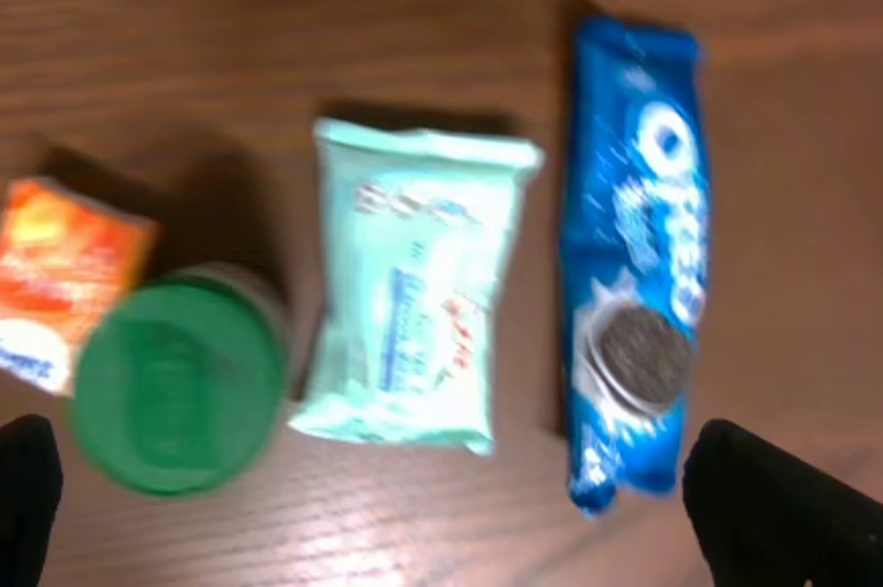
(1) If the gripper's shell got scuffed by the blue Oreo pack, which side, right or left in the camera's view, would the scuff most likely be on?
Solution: Right
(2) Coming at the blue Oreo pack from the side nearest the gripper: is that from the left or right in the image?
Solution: Left
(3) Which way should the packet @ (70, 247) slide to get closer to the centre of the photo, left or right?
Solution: Right
